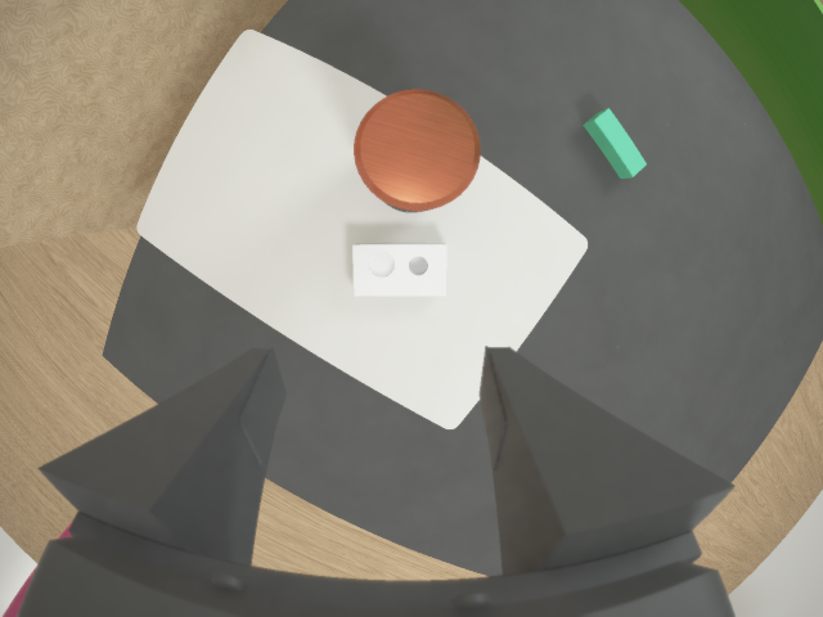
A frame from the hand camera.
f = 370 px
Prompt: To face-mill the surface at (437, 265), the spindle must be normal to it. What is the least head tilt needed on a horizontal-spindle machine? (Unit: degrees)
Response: 90°

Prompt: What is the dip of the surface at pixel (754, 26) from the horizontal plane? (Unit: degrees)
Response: 90°

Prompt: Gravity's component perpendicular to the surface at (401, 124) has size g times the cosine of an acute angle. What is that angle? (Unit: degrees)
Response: 0°

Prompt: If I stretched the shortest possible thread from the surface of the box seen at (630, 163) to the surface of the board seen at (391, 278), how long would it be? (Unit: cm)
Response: 17 centimeters

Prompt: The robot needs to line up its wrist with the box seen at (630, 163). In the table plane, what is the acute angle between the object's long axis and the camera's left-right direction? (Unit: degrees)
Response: 48°

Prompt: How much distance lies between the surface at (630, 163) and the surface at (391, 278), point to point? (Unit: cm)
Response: 24 centimeters

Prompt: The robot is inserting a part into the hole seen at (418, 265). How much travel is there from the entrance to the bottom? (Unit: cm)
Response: 1 centimeter

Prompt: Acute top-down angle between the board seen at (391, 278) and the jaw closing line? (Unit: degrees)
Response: 1°

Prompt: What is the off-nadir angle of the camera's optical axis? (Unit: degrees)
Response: 14°

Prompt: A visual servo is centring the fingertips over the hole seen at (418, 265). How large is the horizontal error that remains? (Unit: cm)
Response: 2 centimeters

